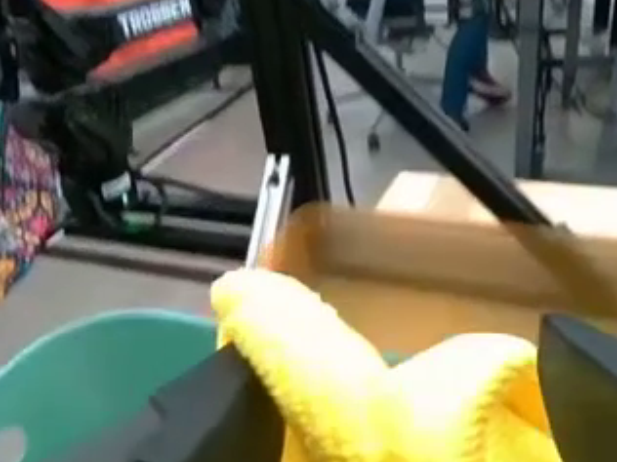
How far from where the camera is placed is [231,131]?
3150 millimetres

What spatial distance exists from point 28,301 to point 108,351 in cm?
199.0

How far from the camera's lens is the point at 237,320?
0.313 ft

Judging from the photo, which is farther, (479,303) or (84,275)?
(84,275)

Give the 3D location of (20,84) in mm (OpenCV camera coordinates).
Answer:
(-254, -129, 578)

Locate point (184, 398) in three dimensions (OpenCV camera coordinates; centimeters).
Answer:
(-1.4, 2.0, 7.5)

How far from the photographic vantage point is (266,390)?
0.286 ft

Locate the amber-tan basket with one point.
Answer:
[450,268]

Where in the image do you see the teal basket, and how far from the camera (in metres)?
(38,392), 0.316 metres

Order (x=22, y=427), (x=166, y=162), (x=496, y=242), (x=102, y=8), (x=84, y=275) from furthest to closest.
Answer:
(x=166, y=162), (x=84, y=275), (x=102, y=8), (x=496, y=242), (x=22, y=427)

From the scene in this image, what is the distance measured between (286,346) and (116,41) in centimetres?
63.1

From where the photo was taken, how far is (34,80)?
0.59 m

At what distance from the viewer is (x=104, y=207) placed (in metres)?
0.63

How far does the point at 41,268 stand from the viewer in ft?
7.63

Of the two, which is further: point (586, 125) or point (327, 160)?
point (586, 125)

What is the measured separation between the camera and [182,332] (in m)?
0.33

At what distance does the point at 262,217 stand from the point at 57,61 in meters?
0.27

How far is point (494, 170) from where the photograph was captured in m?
0.45

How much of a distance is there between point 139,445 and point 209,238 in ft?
1.82
